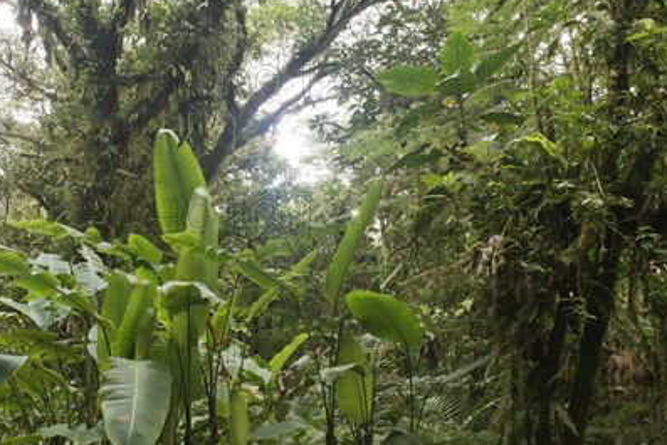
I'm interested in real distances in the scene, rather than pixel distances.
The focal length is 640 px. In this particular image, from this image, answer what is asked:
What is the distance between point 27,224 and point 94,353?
703 millimetres

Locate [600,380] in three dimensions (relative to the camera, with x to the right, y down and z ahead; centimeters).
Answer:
(110, 65, 271)

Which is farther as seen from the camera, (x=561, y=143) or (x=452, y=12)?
(x=452, y=12)

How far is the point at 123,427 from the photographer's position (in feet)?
6.22

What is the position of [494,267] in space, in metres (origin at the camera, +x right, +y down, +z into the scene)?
(0.58, 0.17, 2.37)

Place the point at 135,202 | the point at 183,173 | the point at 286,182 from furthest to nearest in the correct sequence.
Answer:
the point at 286,182 > the point at 135,202 > the point at 183,173

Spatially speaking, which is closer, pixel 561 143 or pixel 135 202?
pixel 561 143

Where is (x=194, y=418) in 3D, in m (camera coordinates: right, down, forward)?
(-0.65, 0.92, 2.90)

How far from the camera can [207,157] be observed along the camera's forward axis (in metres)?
8.68

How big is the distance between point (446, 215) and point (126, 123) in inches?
226

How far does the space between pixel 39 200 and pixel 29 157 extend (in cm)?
78

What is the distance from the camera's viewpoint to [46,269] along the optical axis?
280 centimetres

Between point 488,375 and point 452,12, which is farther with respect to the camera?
point 452,12

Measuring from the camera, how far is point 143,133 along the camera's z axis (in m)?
7.55

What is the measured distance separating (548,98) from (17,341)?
7.79 feet

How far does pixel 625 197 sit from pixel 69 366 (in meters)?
2.65

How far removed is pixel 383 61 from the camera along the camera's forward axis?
28.9 feet

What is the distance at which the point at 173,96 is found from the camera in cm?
775

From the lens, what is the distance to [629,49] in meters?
2.69

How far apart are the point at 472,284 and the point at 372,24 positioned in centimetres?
872

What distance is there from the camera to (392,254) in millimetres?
3238

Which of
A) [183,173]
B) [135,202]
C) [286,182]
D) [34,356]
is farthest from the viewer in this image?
[286,182]

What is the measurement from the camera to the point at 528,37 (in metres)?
2.89
